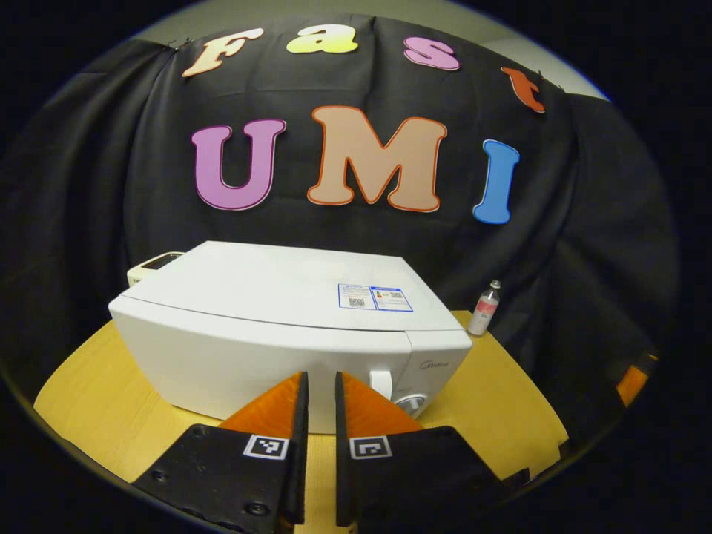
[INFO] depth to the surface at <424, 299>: 282 mm
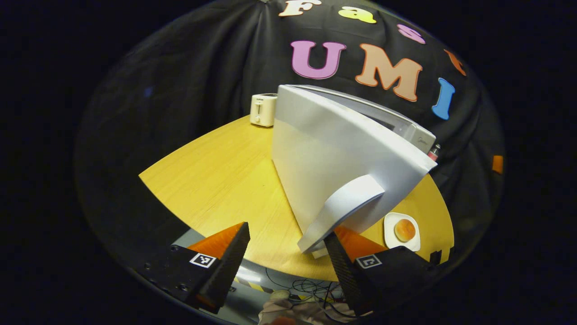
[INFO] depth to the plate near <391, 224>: 265 mm
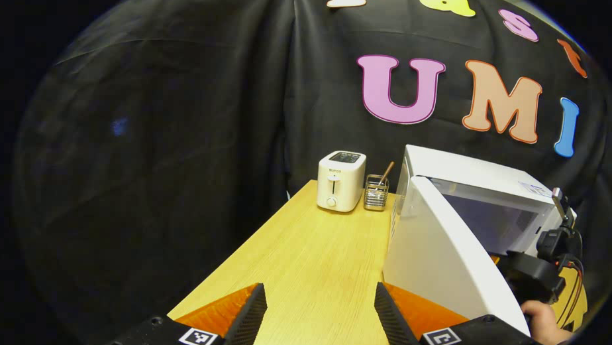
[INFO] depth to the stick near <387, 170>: 711 mm
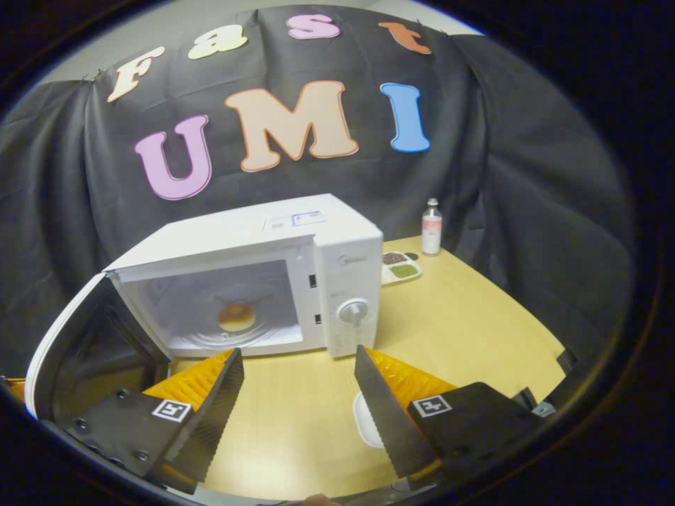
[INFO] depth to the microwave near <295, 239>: 273 mm
